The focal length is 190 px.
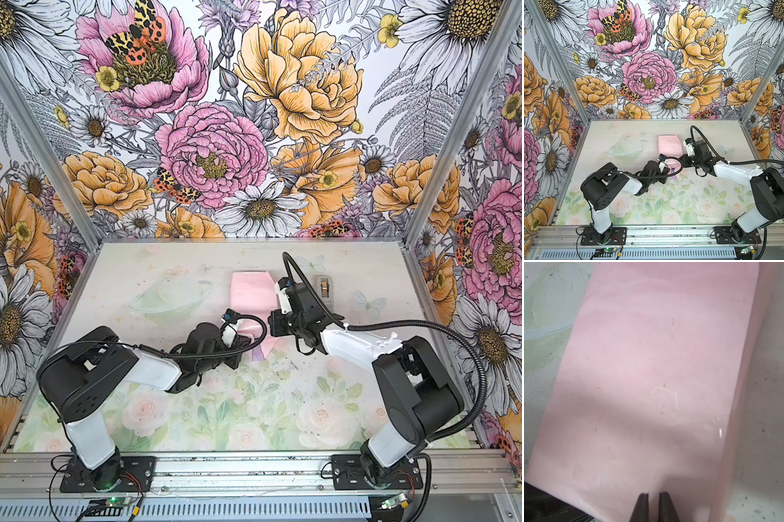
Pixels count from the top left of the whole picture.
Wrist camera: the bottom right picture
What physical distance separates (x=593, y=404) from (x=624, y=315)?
6.4 cm

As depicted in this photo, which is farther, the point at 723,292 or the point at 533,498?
the point at 533,498

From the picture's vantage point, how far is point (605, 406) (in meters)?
0.126

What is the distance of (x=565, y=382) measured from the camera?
0.147 m

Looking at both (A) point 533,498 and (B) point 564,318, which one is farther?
(B) point 564,318

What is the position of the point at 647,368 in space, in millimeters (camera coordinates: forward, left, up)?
(120, 4, 13)

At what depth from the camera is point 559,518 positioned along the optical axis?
135 mm

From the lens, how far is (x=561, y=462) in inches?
4.98

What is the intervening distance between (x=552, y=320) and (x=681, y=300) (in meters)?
0.274

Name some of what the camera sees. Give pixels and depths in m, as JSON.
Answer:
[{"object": "paper", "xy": [651, 348], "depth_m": 0.123}]

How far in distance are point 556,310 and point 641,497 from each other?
1.081 ft

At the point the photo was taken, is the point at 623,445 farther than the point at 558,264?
No

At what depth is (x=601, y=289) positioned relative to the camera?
0.511ft

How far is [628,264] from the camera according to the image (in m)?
0.150

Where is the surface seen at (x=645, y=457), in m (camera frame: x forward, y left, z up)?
(0.106, 0.005, -0.035)

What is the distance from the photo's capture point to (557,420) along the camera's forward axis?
140 mm

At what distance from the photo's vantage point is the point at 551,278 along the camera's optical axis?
1.148ft

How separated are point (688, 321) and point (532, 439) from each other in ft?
0.859
